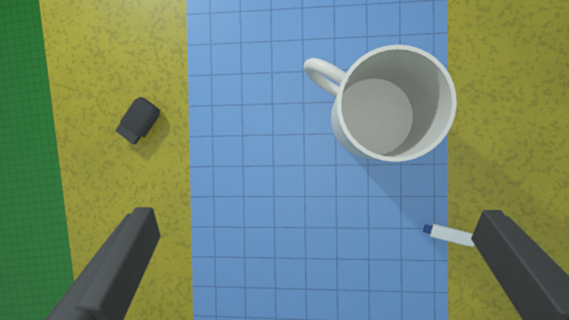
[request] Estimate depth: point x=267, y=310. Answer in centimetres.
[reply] 34.8 cm
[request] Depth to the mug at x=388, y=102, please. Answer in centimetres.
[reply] 32.7 cm
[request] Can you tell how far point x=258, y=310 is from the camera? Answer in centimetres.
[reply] 34.9 cm
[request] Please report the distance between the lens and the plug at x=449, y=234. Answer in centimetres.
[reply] 32.3 cm
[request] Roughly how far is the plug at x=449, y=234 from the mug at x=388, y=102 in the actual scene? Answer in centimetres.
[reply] 14.2 cm
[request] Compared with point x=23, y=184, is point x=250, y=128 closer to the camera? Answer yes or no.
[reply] yes
